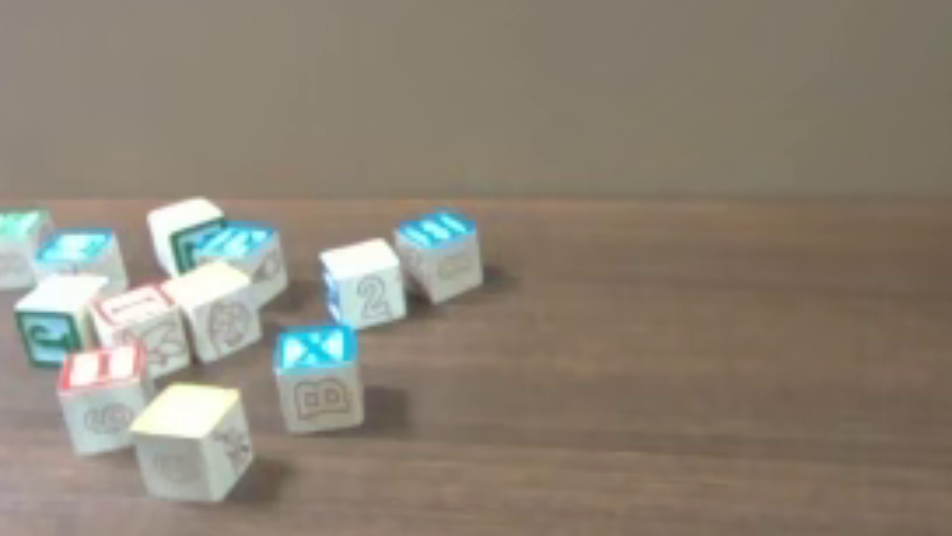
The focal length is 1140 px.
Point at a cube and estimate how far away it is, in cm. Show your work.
Position in the image: (190, 429)
Opposite edges: (134, 441), (250, 441)
Apparent size = 250 − 134 = 116 px
Actual size ≈ 3.9 cm
Distance from the camera = focal length × actual size / apparent size = 1140 × 3.9 / 116 = 38.3 cm
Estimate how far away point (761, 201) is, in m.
0.61
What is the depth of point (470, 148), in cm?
63.5
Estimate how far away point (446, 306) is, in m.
0.53
